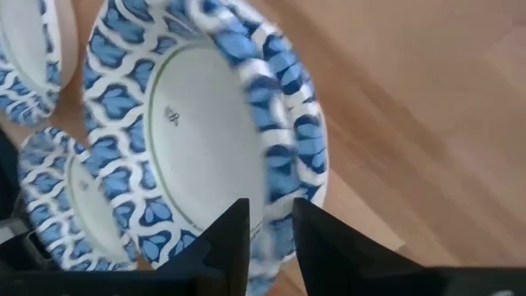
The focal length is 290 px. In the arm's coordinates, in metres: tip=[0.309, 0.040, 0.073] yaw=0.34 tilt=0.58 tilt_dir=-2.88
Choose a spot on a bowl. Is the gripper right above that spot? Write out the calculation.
Bowl: pixel (19, 50)
Spot straight below the gripper: (279, 205)
Offset right in the image ≈ -0.335 m
Offset up in the image ≈ 0.067 m
Image right, in the arm's axes = (cos(yaw), sin(yaw)) = (cos(0.34), sin(0.34)) = (0.943, 0.333)
Image up, in the arm's axes = (-sin(yaw), cos(yaw)) = (-0.333, 0.943)
Move = offset right × image right + offset up × image up = -0.335 × (0.943, 0.333) + 0.067 × (-0.333, 0.943) = (-0.338, -0.048) m
Goal = tip + move = (0.309, 0.040) + (-0.338, -0.048) = (-0.029, -0.008) m
Length of the move = √((-0.338)² + (-0.048)²) = 0.341 m
Lined up (within 0.02 m)? 0.341 ≥ 0.02, so no
